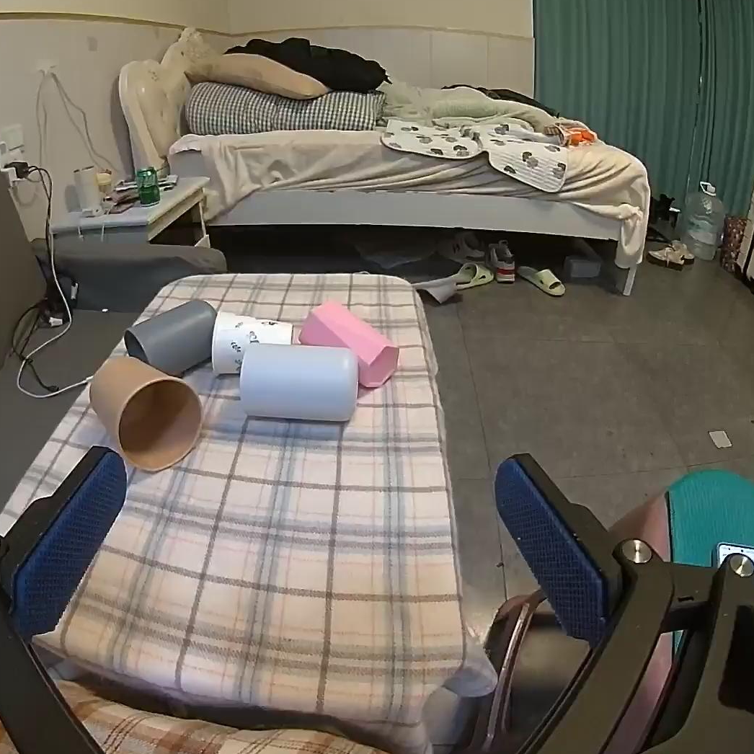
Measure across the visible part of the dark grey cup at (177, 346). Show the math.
True size ≈ 6.8 cm
Edges: (164, 312), (187, 369)
Size in pixels = √((187 - 164)² + (369 - 312)²) = 61 px
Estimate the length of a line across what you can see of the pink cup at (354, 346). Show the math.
True size ≈ 10.7 cm
Edges: (308, 315), (391, 372)
Size in pixels = √((391 - 308)² + (372 - 315)²) = 101 px
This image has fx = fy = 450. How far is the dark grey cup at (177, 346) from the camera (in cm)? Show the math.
Distance = focal length · true size / size in pixels = 450 · 6.8 / 61 = 50.2 cm
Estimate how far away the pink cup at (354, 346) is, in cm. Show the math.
Distance = focal length · true size / size in pixels = 450 · 10.7 / 101 = 47.7 cm
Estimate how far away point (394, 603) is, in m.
0.258
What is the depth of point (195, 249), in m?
1.016
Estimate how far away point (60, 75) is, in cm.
113.9
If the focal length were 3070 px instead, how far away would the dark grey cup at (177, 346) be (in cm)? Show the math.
Distance = focal length · true size / size in pixels = 3070 · 6.8 / 61 = 342.2 cm
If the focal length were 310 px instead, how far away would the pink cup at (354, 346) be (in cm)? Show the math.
Distance = focal length · true size / size in pixels = 310 · 10.7 / 101 = 32.8 cm
